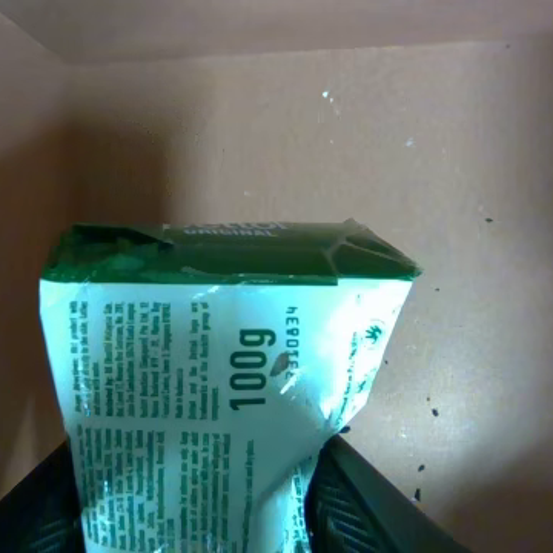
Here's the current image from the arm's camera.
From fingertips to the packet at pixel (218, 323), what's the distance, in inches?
1.6 in

